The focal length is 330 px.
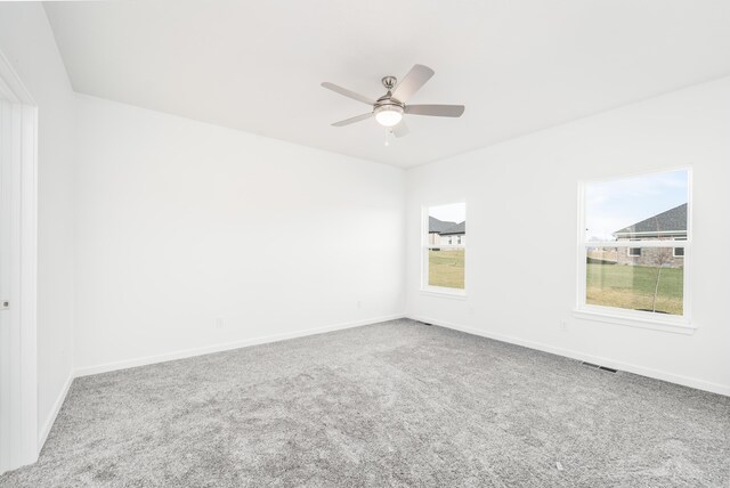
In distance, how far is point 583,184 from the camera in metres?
3.71

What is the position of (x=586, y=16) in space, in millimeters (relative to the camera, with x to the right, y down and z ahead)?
(1392, -1428, 2053)

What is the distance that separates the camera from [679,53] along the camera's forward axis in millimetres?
2416

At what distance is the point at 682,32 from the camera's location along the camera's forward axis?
2191mm

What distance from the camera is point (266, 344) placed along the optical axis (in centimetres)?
414

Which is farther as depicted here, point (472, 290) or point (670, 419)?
point (472, 290)

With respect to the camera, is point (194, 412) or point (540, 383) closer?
point (194, 412)

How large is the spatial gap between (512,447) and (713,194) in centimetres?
280

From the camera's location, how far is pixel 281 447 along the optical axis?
2.03 m

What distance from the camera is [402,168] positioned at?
5809mm

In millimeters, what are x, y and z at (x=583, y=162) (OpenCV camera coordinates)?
(2424, -905, 3631)

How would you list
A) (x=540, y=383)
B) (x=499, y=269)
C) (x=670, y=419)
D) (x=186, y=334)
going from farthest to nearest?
(x=499, y=269) → (x=186, y=334) → (x=540, y=383) → (x=670, y=419)

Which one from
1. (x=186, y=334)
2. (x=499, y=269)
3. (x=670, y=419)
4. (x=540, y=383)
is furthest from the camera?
(x=499, y=269)

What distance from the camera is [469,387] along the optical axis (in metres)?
2.92

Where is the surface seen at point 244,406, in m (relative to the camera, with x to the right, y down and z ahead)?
(-0.94, 1.26, 2.54)

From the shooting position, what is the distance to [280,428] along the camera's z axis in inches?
88.2

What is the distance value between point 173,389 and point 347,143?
3.43m

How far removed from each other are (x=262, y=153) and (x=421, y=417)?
3509 mm

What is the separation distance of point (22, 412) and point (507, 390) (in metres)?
3.34

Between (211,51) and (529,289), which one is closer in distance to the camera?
(211,51)

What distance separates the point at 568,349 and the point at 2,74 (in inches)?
197

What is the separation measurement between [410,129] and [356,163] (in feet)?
4.79

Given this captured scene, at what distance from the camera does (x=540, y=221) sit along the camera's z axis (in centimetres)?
402
